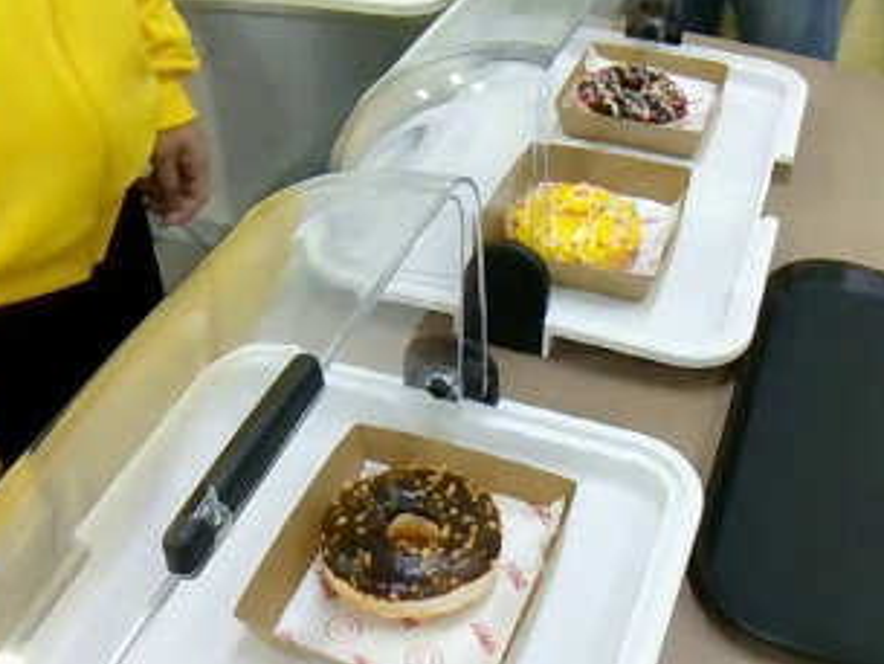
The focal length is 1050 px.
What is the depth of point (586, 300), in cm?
68.4
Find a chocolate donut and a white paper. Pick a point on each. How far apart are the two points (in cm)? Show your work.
Chocolate donut: pixel (407, 534), depth ≈ 52.9 cm
White paper: pixel (453, 650), depth ≈ 50.7 cm
Gap in the image plane ≈ 6.0 cm
Depth gap = 52.9 − 50.7 = 2.2 cm
Distance = √(gap in the image plane² + depth gap²) = √(6.0² + 2.2²) = 6.4 cm
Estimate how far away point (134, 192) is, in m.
0.856
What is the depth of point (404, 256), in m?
0.429
